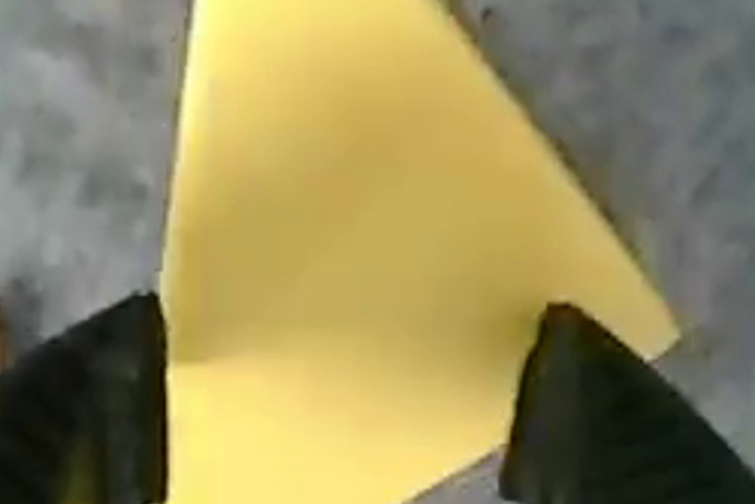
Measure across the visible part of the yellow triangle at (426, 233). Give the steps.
Physical size ≈ 4.3 cm
Opposite edges: (174, 204), (630, 257)
Apparent size = √((630 - 174)² + (257 - 204)²) = 459 px
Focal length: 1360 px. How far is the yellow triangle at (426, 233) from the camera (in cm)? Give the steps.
Depth = focal length × physical size / apparent size = 1360 × 4.3 / 459 = 12.7 cm
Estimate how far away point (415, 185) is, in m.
0.122
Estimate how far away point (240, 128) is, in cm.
11.8
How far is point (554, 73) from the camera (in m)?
0.126
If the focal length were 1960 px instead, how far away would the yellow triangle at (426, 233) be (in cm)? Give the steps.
Depth = focal length × physical size / apparent size = 1960 × 4.3 / 459 = 18.4 cm
